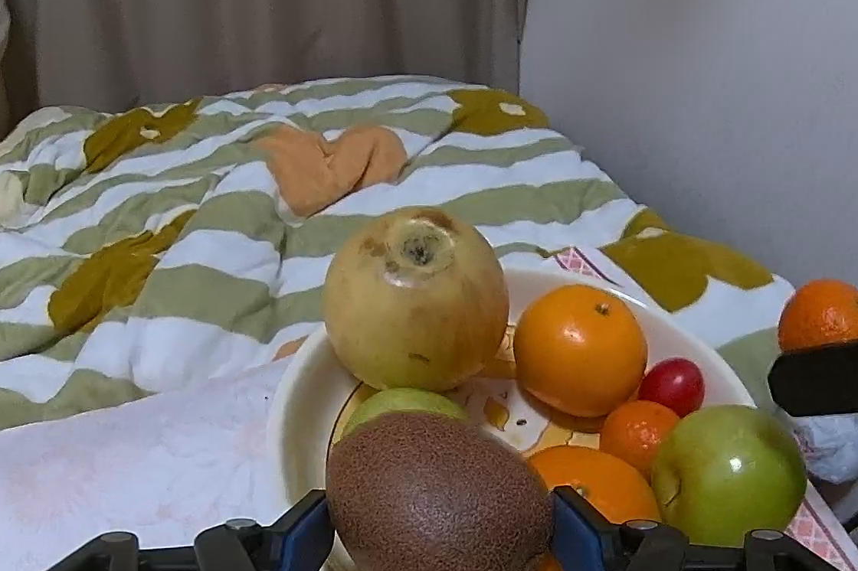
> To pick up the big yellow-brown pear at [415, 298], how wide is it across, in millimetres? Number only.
69
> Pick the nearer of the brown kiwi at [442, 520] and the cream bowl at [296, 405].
brown kiwi
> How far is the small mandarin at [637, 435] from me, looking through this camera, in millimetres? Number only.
209
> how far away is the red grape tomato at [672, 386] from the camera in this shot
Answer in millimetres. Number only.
229
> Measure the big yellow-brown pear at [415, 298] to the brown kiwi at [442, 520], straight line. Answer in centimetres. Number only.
8.6
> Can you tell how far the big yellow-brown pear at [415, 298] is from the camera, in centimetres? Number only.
19.1
